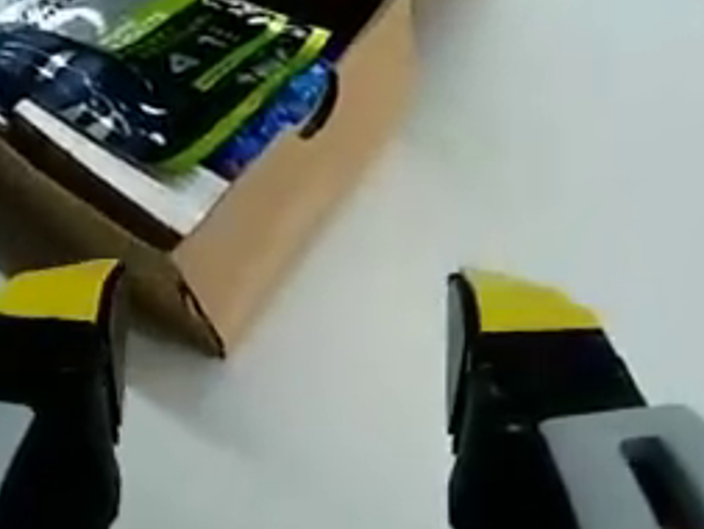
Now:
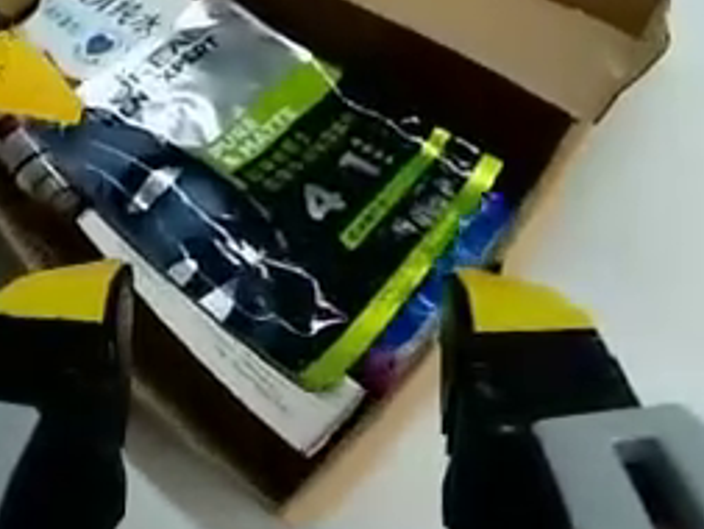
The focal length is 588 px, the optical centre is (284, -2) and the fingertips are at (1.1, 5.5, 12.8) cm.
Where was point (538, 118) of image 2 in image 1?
out of view
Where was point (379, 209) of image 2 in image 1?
[226, 66]
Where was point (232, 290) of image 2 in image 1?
[111, 120]
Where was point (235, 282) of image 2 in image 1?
[113, 115]
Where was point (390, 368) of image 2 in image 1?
[238, 161]
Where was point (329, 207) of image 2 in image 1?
[187, 65]
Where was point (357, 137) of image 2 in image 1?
[213, 26]
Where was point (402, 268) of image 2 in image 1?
[243, 103]
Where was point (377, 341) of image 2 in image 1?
[224, 143]
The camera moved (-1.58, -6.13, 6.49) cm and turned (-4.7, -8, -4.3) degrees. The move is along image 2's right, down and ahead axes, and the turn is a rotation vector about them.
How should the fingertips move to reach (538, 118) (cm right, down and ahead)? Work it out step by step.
Match in image 1: out of view, so can't triangulate
Depth by eye ≈ 18.7 cm
Right of the camera ≈ 8.8 cm
Down from the camera ≈ 4.2 cm
Offset = (right, down, depth) − fingertips = (8.8, 4.2, 18.7) − (1.1, 5.5, 12.8) = (7.7, -1.3, 5.9) cm
Between the fingers? no
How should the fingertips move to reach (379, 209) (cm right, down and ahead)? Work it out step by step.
Match in image 1: (226, 66)
Lens distortion: small
Corrected for the turn = (226, 66) rotated by (4.7, 8, 4.3) degrees = (305, 16)
Disparity in y = 16 − 209 = -193 px
Pixels from centre = 16 − (-2) = 18 px
Depth = (focal length × move down − pixels from centre × move ahead) / disparity = (588 × (-6.13) − 18 × 6.49) / (-193) = (-3604.44 − 116.82) / (-193) = -3721.26 / (-193) = 19.3 cm
Right of the camera ≈ 3.3 cm
Down from the camera ≈ 7.3 cm
Offset = (right, down, depth) − fingertips = (3.3, 7.3, 19.3) − (1.1, 5.5, 12.8) = (2.2, 1.8, 6.5) cm
Between the fingers? no
